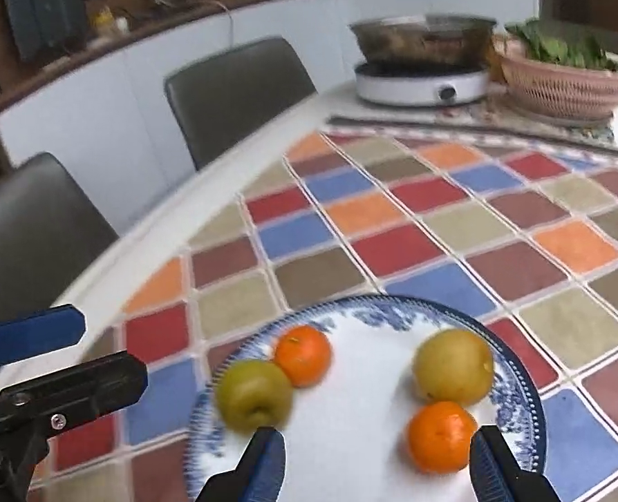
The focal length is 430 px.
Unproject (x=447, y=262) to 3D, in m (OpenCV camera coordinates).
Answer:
(0.116, 0.008, 0.346)

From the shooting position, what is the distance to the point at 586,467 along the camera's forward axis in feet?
0.589

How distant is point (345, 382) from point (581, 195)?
339 mm

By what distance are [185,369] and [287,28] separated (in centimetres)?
148.5

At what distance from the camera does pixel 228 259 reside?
1.375 feet

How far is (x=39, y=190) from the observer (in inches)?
28.23

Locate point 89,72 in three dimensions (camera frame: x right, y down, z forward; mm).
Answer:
(-543, -448, 879)

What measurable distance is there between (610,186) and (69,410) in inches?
20.96

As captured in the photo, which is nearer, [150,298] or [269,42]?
[150,298]

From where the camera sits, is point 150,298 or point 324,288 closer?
point 324,288

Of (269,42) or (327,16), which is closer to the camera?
(269,42)

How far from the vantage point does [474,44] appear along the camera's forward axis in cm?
60.0

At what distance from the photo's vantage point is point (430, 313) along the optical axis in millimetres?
287

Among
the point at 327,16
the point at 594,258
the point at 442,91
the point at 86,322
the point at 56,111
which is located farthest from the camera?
the point at 327,16

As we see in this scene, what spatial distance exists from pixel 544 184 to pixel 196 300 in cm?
38.5

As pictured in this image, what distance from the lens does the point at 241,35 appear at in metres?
1.281

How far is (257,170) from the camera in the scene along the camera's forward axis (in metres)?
0.580

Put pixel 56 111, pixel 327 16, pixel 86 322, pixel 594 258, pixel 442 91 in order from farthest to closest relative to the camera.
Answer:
pixel 327 16, pixel 56 111, pixel 442 91, pixel 86 322, pixel 594 258

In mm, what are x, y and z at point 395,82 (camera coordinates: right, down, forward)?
(129, -278, 648)

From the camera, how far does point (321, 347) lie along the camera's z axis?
26.4cm

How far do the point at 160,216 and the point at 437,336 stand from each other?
421 mm

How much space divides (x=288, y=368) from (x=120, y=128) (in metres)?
0.965

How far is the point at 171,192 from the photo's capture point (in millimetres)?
1178
